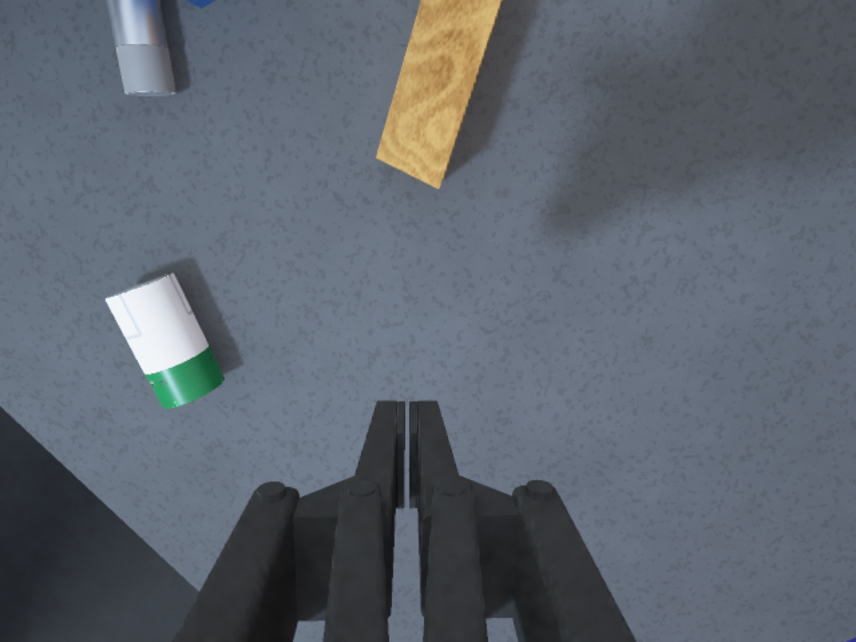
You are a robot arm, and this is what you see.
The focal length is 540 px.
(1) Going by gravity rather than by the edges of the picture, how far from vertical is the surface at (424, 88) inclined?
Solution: 33 degrees
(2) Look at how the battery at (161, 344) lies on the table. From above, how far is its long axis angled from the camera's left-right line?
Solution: 71 degrees
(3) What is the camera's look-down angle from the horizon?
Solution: 72 degrees
